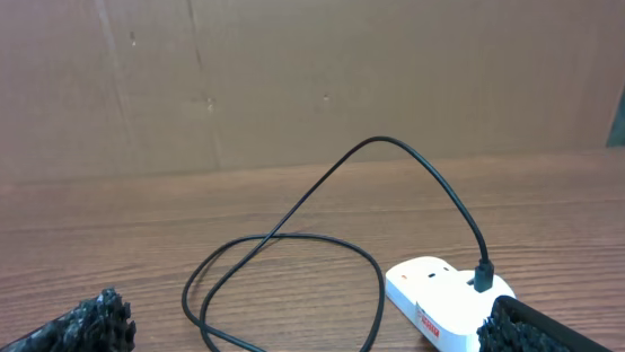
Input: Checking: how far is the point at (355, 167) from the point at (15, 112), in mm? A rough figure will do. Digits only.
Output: 569
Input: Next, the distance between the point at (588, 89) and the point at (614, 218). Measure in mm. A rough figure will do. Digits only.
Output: 251
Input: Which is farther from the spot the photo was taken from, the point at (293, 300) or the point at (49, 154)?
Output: point at (49, 154)
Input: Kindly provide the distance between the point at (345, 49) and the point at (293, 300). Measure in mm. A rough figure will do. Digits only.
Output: 375
